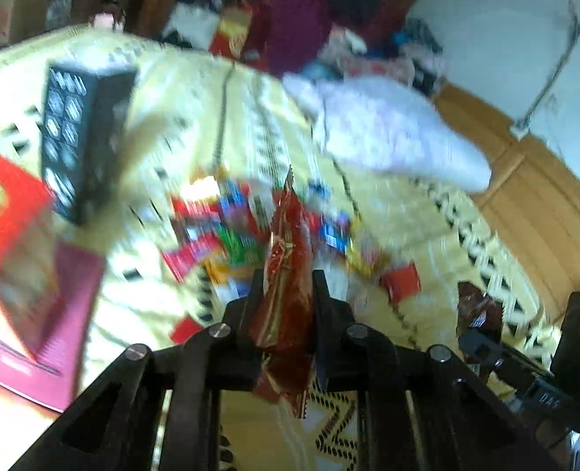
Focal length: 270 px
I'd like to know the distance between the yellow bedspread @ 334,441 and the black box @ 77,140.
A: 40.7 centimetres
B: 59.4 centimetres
A
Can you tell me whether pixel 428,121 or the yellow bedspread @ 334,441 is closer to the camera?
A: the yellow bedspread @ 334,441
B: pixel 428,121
A
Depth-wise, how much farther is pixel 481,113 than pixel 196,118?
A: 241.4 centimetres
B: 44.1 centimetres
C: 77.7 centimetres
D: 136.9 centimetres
B
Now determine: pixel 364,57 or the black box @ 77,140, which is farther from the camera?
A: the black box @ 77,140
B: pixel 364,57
B
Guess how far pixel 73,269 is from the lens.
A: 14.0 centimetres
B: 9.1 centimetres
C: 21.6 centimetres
C
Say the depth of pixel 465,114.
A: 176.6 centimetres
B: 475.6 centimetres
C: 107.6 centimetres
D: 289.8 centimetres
C
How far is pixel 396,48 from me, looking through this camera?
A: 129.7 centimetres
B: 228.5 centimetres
A
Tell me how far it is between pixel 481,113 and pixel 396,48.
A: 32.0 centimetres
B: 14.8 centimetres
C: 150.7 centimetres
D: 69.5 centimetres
D
